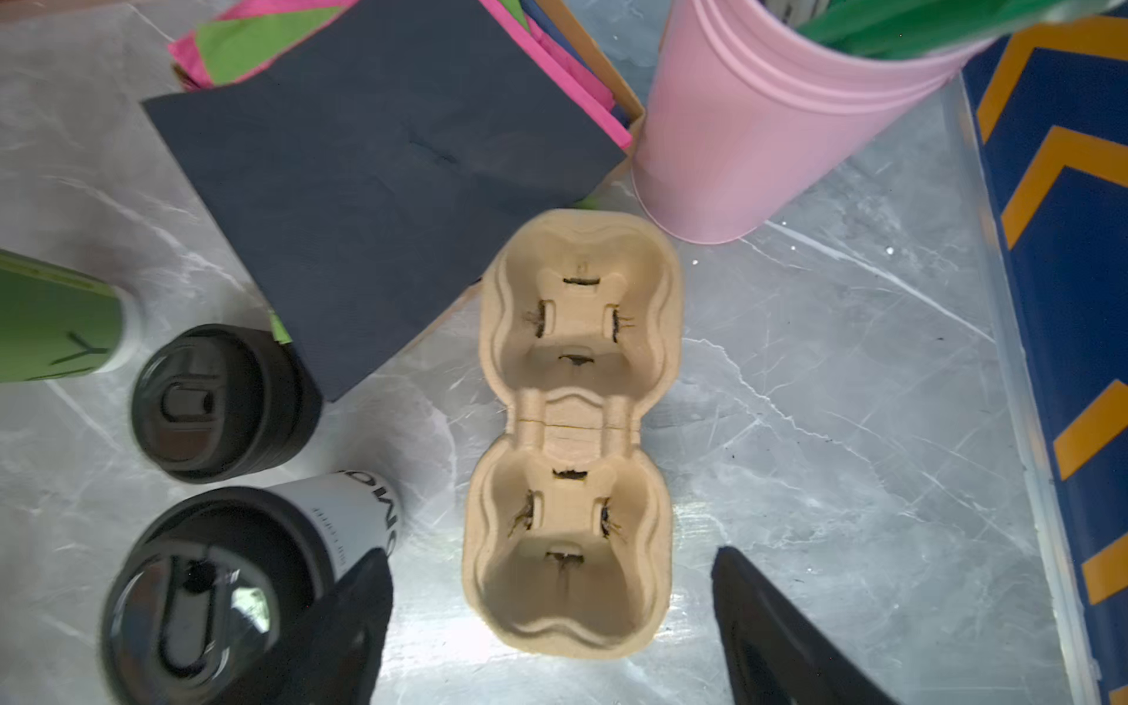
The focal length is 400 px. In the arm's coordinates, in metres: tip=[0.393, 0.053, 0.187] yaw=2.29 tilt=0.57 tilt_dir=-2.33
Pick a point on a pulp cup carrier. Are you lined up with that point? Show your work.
Pulp cup carrier: at (573, 427)
Spot straight below the gripper: (560, 468)
Error right in the picture: about 0.007 m
Error up in the picture: about 0.020 m
Picture right, in the arm's axes = (cos(yaw), sin(yaw)) = (cos(2.29), sin(2.29)) = (-0.659, 0.752)
Picture up, in the arm's axes = (-sin(yaw), cos(yaw)) = (-0.752, -0.659)
Move = error right * picture right + error up * picture up = 0.007 * (-0.659, 0.752) + 0.020 * (-0.752, -0.659) = (-0.020, -0.008) m
Goal = tip + move = (0.393, 0.053) + (-0.020, -0.008) = (0.373, 0.045) m
Distance to move = sqrt((-0.020)^2 + (-0.008)^2) = 0.022 m
Lined up (within 0.02 m)? 0.022 >= 0.02, so no
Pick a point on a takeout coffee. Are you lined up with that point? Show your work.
Takeout coffee: at (244, 580)
Spot straight below the gripper: (560, 468)
Error right in the picture: about -0.115 m
Error up in the picture: about -0.027 m
Picture right, in the arm's axes = (cos(yaw), sin(yaw)) = (cos(2.29), sin(2.29)) = (-0.659, 0.752)
Picture up, in the arm's axes = (-sin(yaw), cos(yaw)) = (-0.752, -0.659)
Move = error right * picture right + error up * picture up = -0.115 * (-0.659, 0.752) + (-0.027) * (-0.752, -0.659) = (0.096, -0.069) m
Goal = tip + move = (0.393, 0.053) + (0.096, -0.069) = (0.489, -0.016) m
Distance to move = sqrt(0.096^2 + (-0.069)^2) = 0.118 m
Lined up (within 0.02 m)? 0.118 >= 0.02, so no
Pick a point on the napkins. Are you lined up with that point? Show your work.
Napkins: at (378, 201)
Spot straight below the gripper: (560, 468)
Error right in the picture: about -0.103 m
Error up in the picture: about 0.139 m
Picture right, in the arm's axes = (cos(yaw), sin(yaw)) = (cos(2.29), sin(2.29)) = (-0.659, 0.752)
Picture up, in the arm's axes = (-sin(yaw), cos(yaw)) = (-0.752, -0.659)
Move = error right * picture right + error up * picture up = -0.103 * (-0.659, 0.752) + 0.139 * (-0.752, -0.659) = (-0.037, -0.169) m
Goal = tip + move = (0.393, 0.053) + (-0.037, -0.169) = (0.356, -0.116) m
Distance to move = sqrt((-0.037)^2 + (-0.169)^2) = 0.173 m
Lined up (within 0.02 m)? 0.173 >= 0.02, so no
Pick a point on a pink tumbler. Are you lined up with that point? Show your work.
Pink tumbler: at (762, 122)
Spot straight below the gripper: (560, 468)
Error right in the picture: about 0.082 m
Error up in the picture: about 0.137 m
Picture right, in the arm's axes = (cos(yaw), sin(yaw)) = (cos(2.29), sin(2.29)) = (-0.659, 0.752)
Picture up, in the arm's axes = (-sin(yaw), cos(yaw)) = (-0.752, -0.659)
Move = error right * picture right + error up * picture up = 0.082 * (-0.659, 0.752) + 0.137 * (-0.752, -0.659) = (-0.157, -0.029) m
Goal = tip + move = (0.393, 0.053) + (-0.157, -0.029) = (0.236, 0.024) m
Distance to move = sqrt((-0.157)^2 + (-0.029)^2) = 0.160 m
Lined up (within 0.02 m)? 0.160 >= 0.02, so no
